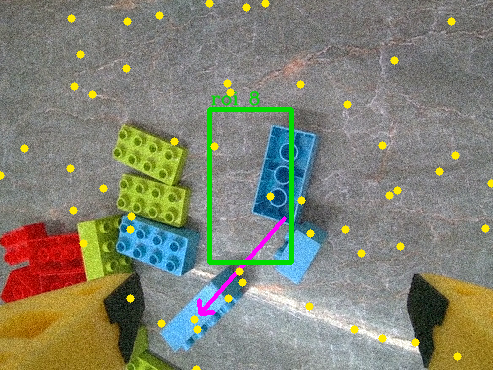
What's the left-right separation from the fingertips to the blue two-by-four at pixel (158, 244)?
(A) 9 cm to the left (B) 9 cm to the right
A

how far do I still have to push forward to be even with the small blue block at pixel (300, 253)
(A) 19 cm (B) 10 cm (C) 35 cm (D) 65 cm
B

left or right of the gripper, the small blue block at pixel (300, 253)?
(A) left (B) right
B

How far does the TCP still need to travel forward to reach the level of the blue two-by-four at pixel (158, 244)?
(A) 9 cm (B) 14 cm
B

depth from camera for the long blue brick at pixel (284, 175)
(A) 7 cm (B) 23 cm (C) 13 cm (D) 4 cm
B

